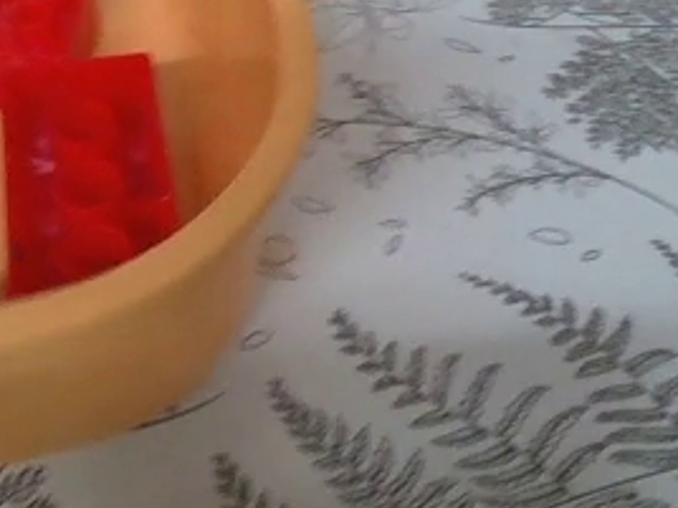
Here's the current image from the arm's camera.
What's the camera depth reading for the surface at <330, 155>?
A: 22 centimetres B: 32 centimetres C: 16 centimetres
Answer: A
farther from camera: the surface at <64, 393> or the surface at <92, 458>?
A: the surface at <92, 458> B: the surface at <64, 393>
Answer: A
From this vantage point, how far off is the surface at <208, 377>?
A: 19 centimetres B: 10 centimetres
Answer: A
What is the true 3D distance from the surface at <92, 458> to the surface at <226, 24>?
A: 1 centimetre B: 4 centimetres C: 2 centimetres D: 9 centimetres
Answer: D
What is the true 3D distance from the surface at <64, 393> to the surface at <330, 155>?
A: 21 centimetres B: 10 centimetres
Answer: B
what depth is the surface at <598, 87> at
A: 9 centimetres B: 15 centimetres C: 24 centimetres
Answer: C
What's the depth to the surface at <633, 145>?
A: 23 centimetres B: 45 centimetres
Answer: A
